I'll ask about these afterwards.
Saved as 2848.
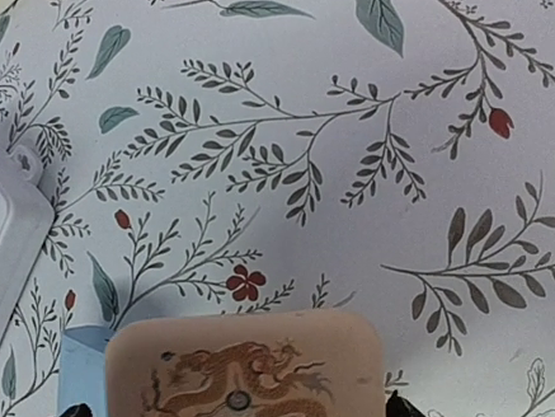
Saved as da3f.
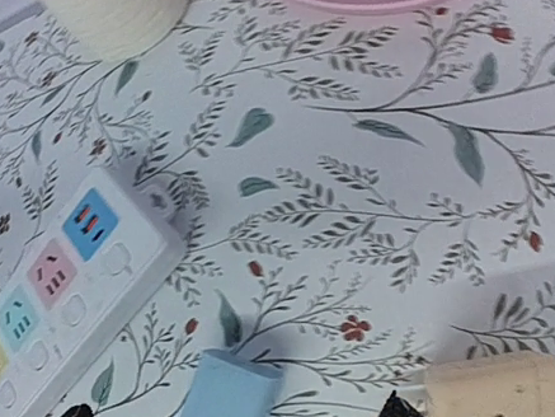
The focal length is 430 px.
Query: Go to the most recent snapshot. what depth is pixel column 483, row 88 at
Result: approx. 9.1 in
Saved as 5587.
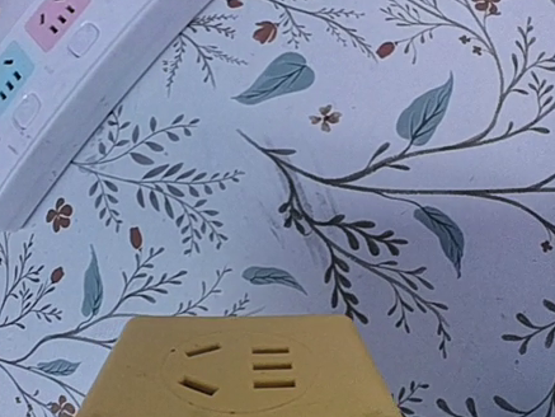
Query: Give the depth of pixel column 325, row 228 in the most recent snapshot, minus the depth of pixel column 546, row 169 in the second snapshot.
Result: -2.1 in
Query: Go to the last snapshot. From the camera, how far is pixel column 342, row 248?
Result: approx. 6.1 in
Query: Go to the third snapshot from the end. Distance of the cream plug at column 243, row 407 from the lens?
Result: approx. 3.0 in
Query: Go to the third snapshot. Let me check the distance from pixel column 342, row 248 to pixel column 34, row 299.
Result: approx. 5.9 in
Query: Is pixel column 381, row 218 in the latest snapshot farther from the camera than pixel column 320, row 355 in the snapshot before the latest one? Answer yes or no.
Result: no
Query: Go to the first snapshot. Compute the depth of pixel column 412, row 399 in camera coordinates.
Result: approx. 5.2 in
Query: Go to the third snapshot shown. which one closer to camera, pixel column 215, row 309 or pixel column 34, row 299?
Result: pixel column 215, row 309
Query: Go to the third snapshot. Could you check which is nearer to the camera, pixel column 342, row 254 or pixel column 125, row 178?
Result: pixel column 342, row 254
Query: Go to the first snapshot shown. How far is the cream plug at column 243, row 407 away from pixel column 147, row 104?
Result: approx. 5.6 in
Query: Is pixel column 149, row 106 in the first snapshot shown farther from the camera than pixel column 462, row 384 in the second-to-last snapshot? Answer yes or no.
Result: yes
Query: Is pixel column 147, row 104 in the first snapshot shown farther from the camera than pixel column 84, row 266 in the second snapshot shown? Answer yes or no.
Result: no
